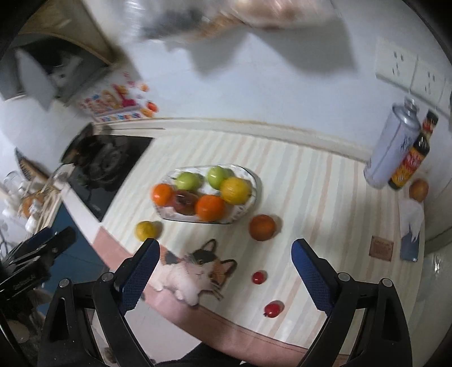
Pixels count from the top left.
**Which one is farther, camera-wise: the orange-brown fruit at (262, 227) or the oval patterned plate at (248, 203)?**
the oval patterned plate

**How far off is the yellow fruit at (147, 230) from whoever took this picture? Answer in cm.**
about 39.6 cm

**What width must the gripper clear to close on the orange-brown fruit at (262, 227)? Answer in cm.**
about 5.6 cm

